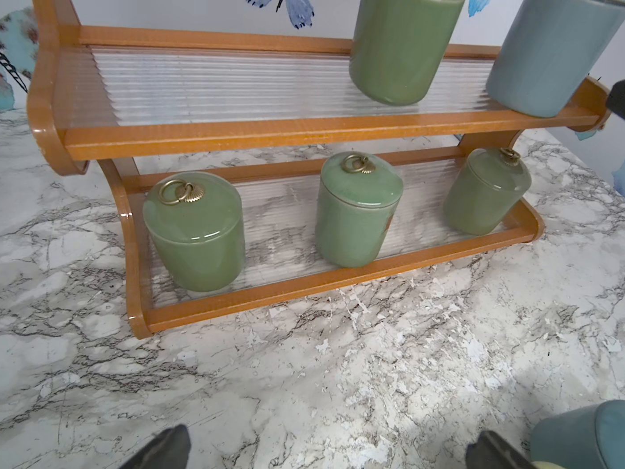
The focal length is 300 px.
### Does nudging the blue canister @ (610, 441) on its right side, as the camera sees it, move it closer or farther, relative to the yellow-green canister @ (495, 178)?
closer

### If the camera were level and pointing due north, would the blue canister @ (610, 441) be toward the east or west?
east

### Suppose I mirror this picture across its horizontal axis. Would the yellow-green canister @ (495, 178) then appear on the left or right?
right

